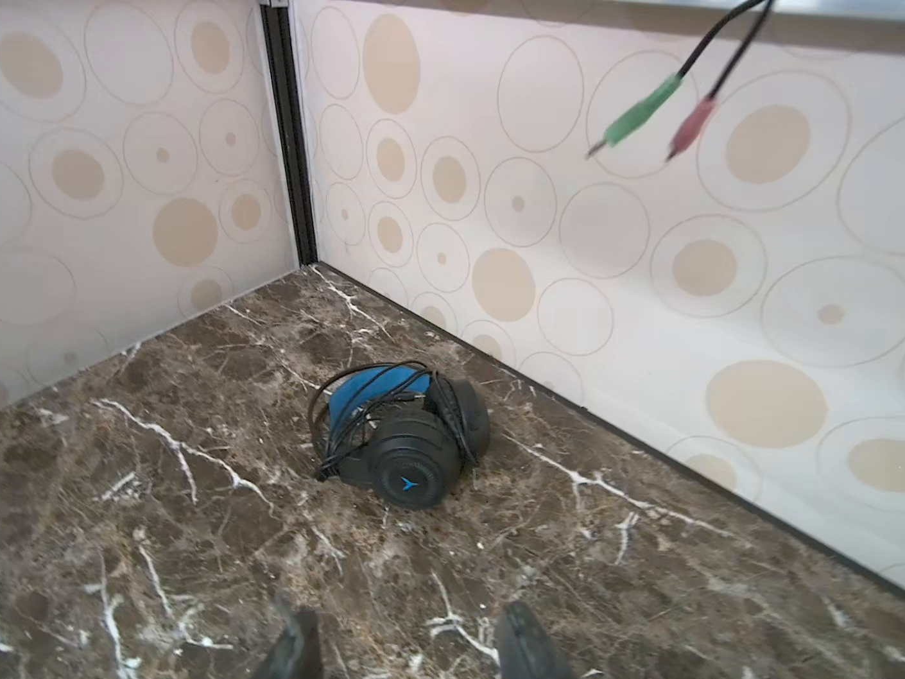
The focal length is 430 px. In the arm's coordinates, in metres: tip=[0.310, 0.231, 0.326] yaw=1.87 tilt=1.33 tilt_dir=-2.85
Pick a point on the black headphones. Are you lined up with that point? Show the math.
Black headphones: pixel (404, 434)
Where the gripper would land, going straight down: below the picture
Error right in the picture ≈ 0.005 m
Error up in the picture ≈ 0.247 m
Picture right, in the arm's axes = (cos(yaw), sin(yaw)) = (cos(1.87), sin(1.87)) = (-0.295, 0.956)
Picture up, in the arm's axes = (-sin(yaw), cos(yaw)) = (-0.956, -0.295)
Move = error right × picture right + error up × picture up = 0.005 × (-0.295, 0.956) + 0.247 × (-0.956, -0.295) = (-0.238, -0.068) m
New position = tip + move = (0.310, 0.231) + (-0.238, -0.068) = (0.072, 0.163) m
Length of the move = √((-0.238)² + (-0.068)²) = 0.248 m
Lined up (within 0.02 m)? 0.248 ≥ 0.02, so no
